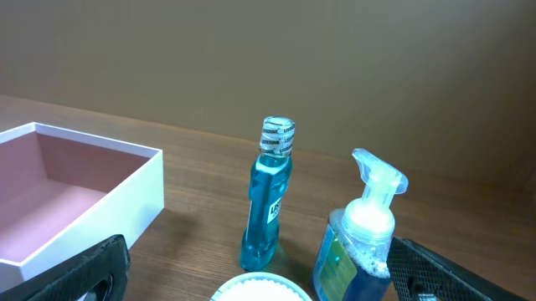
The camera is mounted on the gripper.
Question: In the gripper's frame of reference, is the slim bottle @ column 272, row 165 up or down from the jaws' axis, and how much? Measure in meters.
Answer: down by 0.051 meters

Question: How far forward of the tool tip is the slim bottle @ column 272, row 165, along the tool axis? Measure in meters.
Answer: 0.158 meters

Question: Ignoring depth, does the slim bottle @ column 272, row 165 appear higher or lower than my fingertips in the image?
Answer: higher

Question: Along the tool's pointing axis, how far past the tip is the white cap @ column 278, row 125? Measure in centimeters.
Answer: 16.8 centimeters

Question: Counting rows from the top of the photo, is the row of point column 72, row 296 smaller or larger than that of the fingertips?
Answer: larger

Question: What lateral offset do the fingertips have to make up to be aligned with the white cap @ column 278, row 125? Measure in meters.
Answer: right by 0.011 meters

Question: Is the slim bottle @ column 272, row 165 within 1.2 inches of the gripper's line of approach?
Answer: nope

